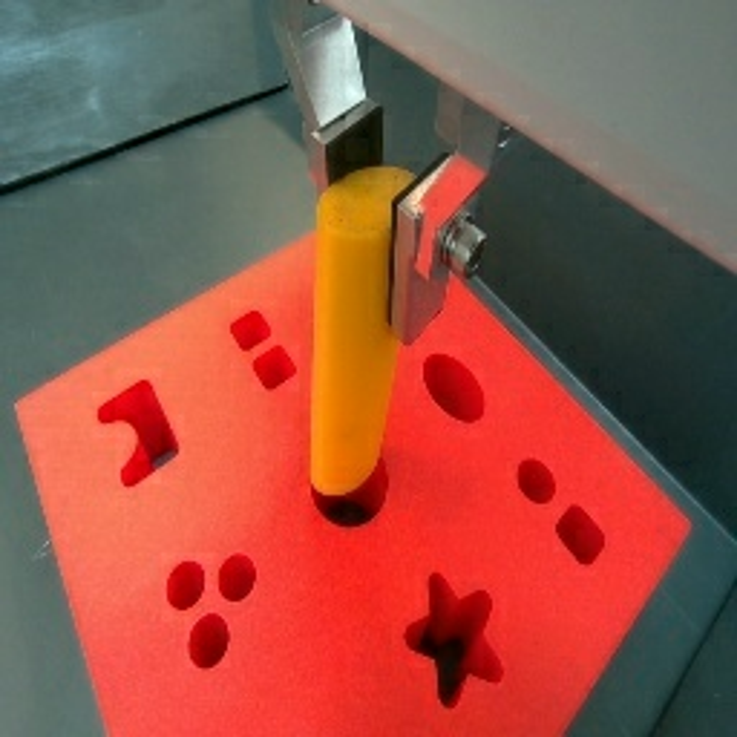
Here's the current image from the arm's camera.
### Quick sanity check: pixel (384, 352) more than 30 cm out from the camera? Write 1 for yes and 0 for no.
0

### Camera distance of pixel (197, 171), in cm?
40.2 cm.

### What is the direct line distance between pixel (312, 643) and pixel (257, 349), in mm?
116 mm.

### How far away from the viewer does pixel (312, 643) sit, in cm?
17.0 cm.

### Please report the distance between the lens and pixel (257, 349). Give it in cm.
23.9 cm.

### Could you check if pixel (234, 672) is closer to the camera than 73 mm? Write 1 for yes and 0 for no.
0

